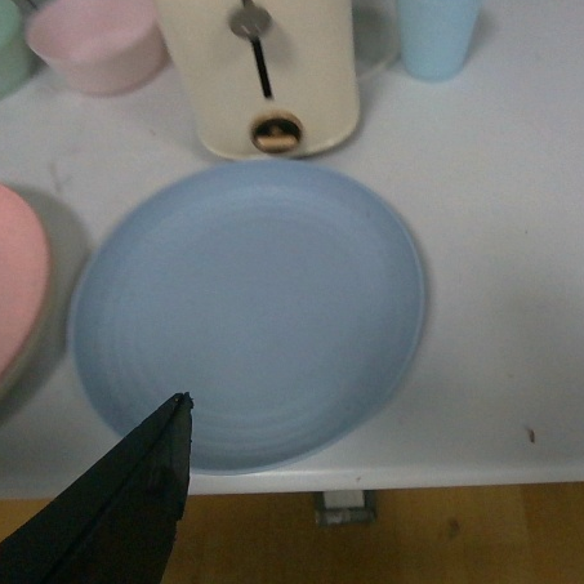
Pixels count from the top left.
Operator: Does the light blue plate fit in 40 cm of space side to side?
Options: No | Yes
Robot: Yes
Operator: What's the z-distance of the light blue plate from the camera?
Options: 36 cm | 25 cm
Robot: 36 cm
